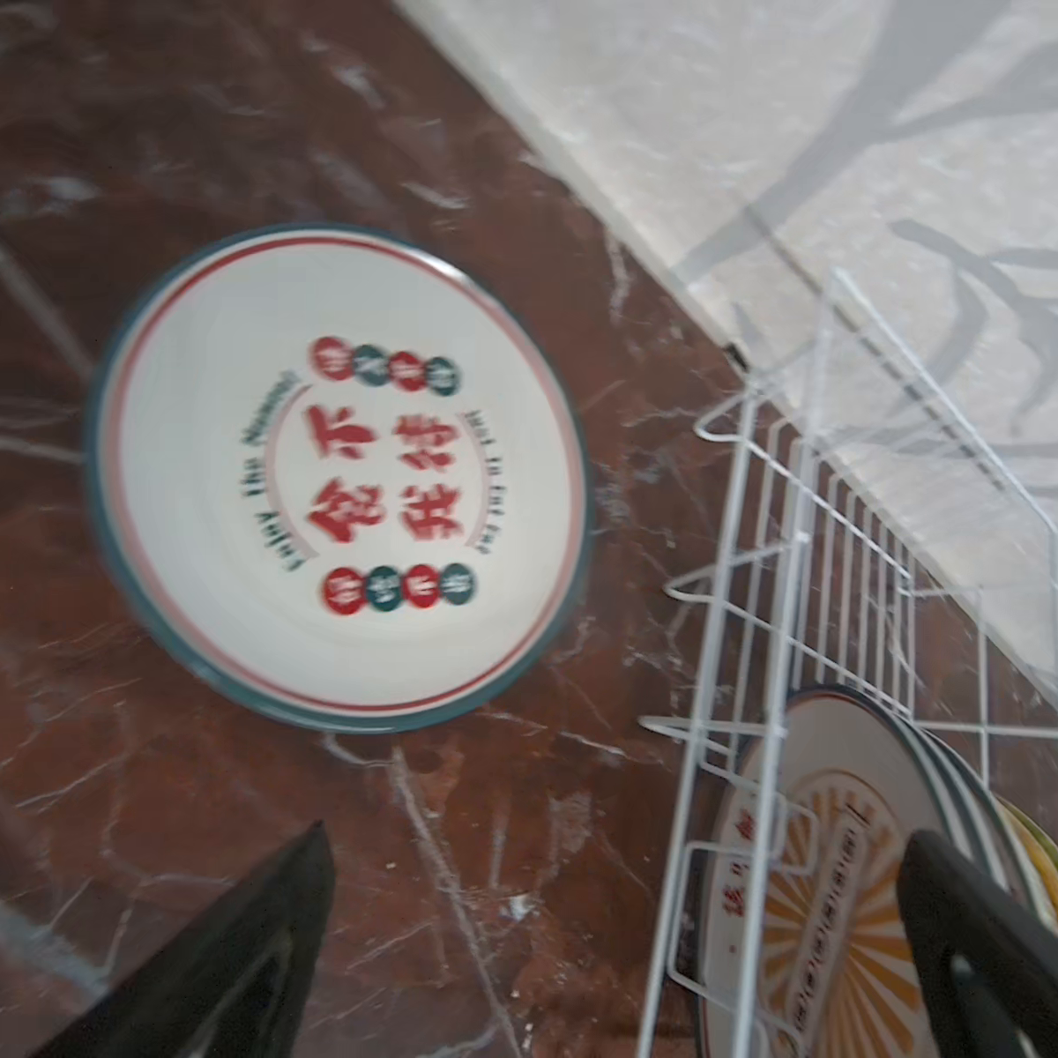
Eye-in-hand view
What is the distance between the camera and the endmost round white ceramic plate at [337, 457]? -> Estimated at 24.9 cm.
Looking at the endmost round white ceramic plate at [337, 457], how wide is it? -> Around 19.7 cm, I'd say.
